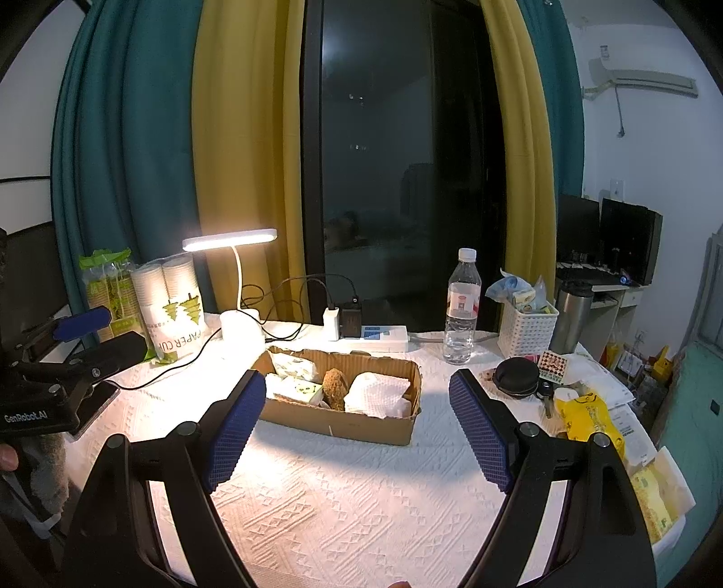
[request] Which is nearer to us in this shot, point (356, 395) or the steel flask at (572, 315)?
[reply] point (356, 395)
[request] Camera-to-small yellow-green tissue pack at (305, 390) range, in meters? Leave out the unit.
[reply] 0.383
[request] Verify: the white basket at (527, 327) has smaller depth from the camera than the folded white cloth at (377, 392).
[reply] no
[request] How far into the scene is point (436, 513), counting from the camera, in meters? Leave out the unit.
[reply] 0.241
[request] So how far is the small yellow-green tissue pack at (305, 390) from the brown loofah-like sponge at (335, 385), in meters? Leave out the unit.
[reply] 0.046
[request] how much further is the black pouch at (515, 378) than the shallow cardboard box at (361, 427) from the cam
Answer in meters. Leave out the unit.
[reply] 0.067
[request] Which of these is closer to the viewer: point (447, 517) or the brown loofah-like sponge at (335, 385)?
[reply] point (447, 517)
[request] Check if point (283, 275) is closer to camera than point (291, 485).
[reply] no
